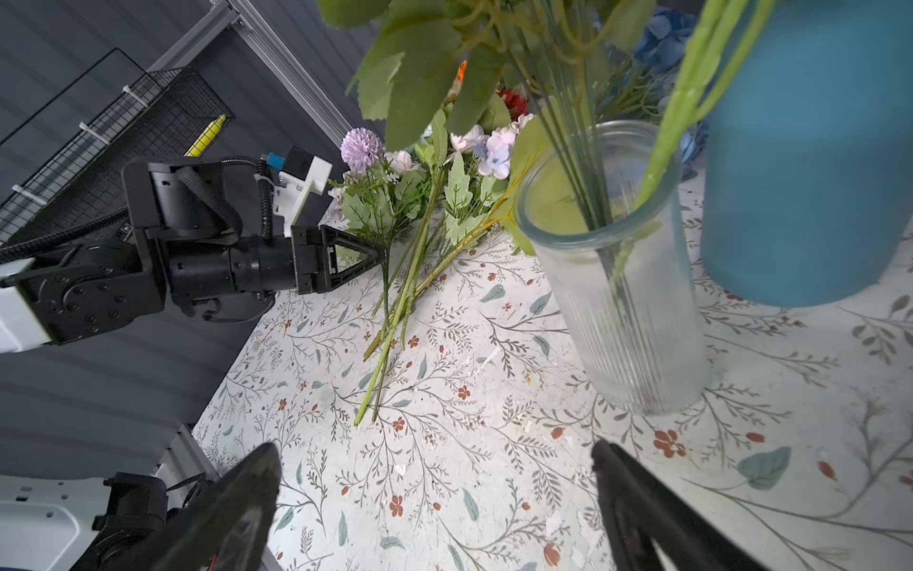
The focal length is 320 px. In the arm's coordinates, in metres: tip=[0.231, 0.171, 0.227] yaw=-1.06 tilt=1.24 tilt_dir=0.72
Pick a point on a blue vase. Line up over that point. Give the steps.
Blue vase: pixel (810, 153)
Going straight down, the gripper lands at: (589, 526)
Offset right in the picture ≈ 0.166 m
Offset up in the picture ≈ 0.116 m
Picture right, in the arm's axes = (cos(yaw), sin(yaw)) = (cos(-1.06), sin(-1.06)) = (0.489, -0.872)
Picture up, in the arm's axes = (-sin(yaw), cos(yaw)) = (0.872, 0.489)
Move = offset right · picture right + offset up · picture up = 0.166 · (0.489, -0.872) + 0.116 · (0.872, 0.489) = (0.182, -0.088) m
Target = tip + move = (0.231, 0.171) + (0.182, -0.088) = (0.413, 0.083) m
Distance to move = √(0.182² + (-0.088)²) = 0.202 m
Lined up to begin with (within 0.02 m)? 0.202 ≥ 0.02, so no
